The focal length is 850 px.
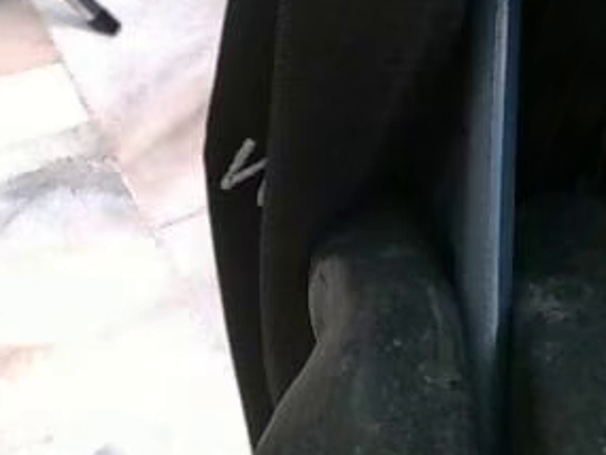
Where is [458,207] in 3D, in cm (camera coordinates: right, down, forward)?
(1.4, -0.2, 7.6)

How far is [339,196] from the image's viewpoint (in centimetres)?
9.1

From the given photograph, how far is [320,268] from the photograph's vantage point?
0.278 feet

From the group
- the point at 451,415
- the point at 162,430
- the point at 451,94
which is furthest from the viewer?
the point at 162,430

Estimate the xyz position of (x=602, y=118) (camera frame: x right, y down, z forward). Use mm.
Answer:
(36, -13, 100)

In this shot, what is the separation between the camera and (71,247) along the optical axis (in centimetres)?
94.7

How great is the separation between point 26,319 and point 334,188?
867 mm

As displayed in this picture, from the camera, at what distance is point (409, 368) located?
6.2 centimetres

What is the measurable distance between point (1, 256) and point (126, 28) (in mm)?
344

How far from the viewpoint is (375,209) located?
8.8 cm

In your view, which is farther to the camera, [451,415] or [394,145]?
[394,145]

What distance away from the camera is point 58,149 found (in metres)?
1.02

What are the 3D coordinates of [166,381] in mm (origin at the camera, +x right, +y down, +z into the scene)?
(-131, 151, 859)

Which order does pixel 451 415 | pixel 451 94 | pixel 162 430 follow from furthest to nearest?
pixel 162 430
pixel 451 94
pixel 451 415

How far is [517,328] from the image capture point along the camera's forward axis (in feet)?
0.23

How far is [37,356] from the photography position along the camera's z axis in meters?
0.88

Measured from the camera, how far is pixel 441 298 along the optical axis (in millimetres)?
71

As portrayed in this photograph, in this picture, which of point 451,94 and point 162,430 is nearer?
point 451,94

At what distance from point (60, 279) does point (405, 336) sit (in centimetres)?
90.2

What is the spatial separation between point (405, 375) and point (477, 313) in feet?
0.04

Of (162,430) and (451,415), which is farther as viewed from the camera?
(162,430)

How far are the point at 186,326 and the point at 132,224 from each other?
14.1cm
